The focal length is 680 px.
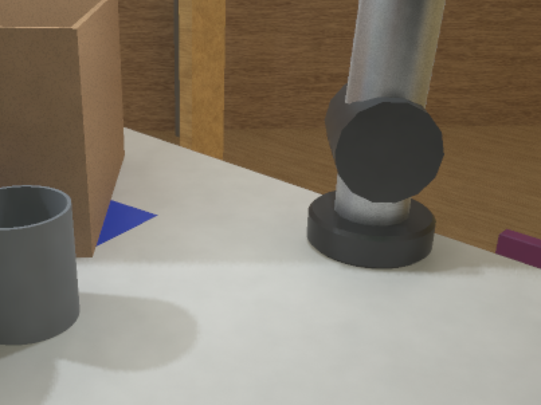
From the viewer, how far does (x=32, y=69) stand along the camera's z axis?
577 mm

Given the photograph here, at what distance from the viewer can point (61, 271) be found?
0.517m

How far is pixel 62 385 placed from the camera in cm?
47.7

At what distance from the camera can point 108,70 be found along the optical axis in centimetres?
75.9

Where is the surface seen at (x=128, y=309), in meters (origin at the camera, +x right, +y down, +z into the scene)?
(-0.122, 0.091, 0.573)

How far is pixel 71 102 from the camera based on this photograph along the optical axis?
592 mm

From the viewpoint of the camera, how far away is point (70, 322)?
0.542m

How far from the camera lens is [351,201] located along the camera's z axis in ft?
2.196

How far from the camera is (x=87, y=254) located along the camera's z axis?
652 mm

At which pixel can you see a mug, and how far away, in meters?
(18,263), 0.490 meters

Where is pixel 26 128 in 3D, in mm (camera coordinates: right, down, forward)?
(-220, -67, 597)
